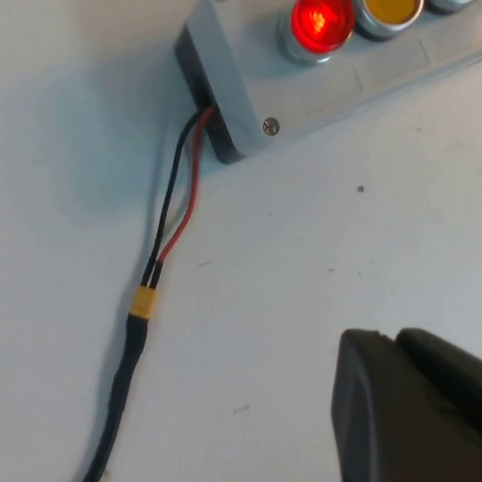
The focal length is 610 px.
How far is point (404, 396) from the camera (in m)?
0.089
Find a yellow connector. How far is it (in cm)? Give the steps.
Position in the image: (143, 301)
Endpoints: (138, 318), (148, 287)
Span in the image = √((148 − 138)² + (318 − 287)²) = 33 px
Physical span ≈ 1.6 cm
Distance = focal length × physical span ÷ span in the image = 610 × 1.6 ÷ 33 = 29.6 cm
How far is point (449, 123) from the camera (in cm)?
33.5
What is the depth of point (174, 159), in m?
0.320
